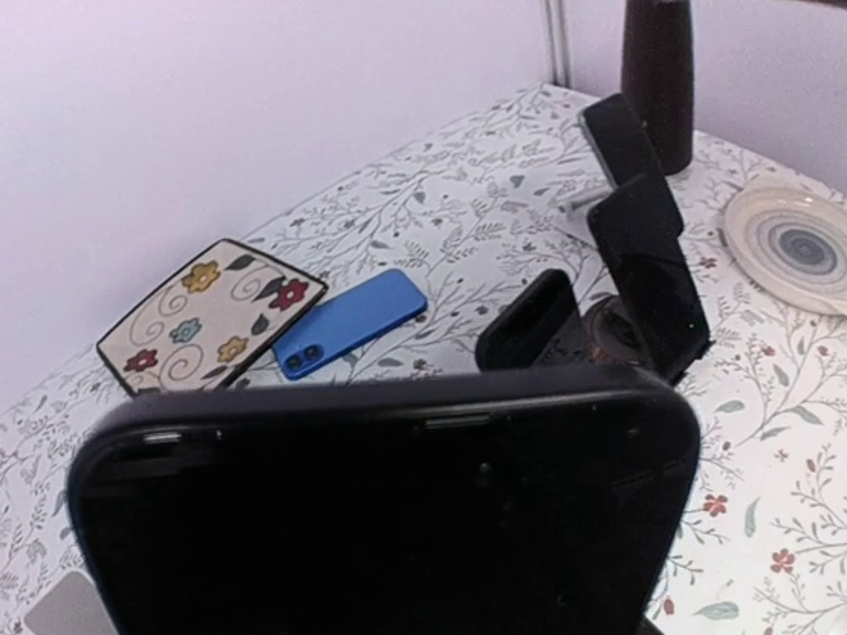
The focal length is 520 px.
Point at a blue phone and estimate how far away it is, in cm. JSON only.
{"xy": [364, 312], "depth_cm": 48.3}
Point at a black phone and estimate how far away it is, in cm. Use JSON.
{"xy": [632, 225], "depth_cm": 32.2}
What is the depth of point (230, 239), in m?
0.625
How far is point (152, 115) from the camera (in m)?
0.486
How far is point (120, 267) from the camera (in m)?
0.553
